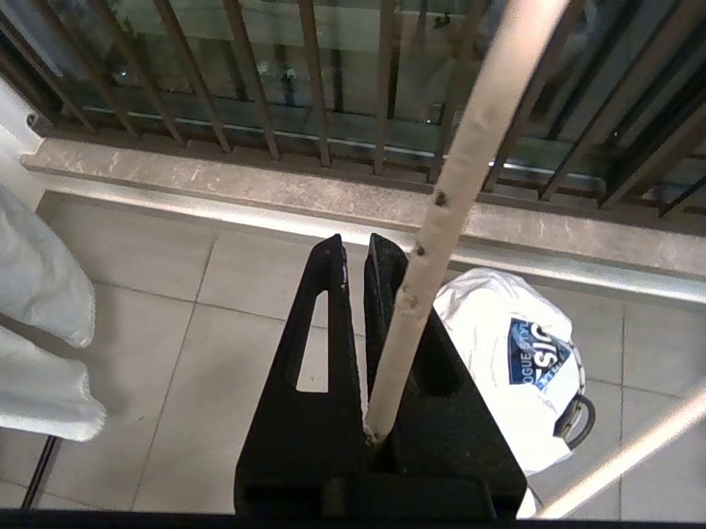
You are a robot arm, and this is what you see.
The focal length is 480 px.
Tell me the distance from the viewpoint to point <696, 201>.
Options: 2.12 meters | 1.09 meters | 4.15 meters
1.09 meters
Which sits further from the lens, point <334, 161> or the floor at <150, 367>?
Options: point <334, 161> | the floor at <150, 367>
the floor at <150, 367>
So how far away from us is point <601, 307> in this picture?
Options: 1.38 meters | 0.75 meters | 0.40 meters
1.38 meters
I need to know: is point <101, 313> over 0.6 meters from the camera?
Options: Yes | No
Yes
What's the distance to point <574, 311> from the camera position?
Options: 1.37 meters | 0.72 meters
1.37 meters
